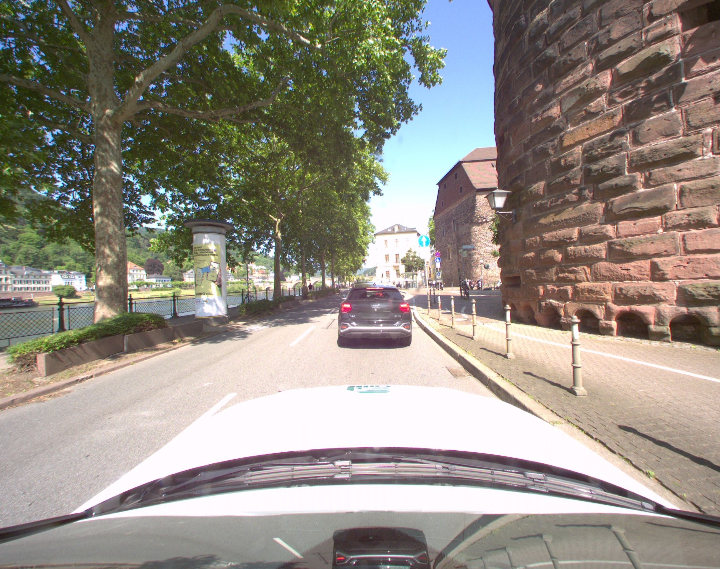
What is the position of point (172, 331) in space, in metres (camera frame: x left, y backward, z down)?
(5.72, -8.01, 1.43)

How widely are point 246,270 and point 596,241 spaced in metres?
21.0

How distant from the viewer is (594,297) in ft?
18.9

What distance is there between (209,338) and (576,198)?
1075cm

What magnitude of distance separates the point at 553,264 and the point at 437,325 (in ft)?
11.0

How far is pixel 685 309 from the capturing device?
4819mm

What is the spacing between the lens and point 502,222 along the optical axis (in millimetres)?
8645

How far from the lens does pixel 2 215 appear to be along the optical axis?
10.9 m

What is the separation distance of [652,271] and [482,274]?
1127 inches

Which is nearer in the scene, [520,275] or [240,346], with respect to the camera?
[240,346]

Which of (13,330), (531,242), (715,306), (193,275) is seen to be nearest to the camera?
(715,306)

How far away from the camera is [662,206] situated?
493cm

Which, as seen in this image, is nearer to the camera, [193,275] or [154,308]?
[193,275]

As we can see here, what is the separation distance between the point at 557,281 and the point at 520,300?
1251 millimetres

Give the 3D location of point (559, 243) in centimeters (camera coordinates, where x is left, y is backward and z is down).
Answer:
(-459, -635, -91)

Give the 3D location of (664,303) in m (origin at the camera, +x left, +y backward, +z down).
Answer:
(-5.55, -4.99, 0.38)

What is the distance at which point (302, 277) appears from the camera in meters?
28.6

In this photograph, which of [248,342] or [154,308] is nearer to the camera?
[248,342]

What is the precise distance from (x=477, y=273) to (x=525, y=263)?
1396 inches

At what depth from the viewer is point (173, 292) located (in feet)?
45.2

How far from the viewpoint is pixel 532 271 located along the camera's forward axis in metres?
6.96

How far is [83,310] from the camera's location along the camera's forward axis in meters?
9.49

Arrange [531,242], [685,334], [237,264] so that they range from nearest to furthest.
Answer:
1. [685,334]
2. [531,242]
3. [237,264]
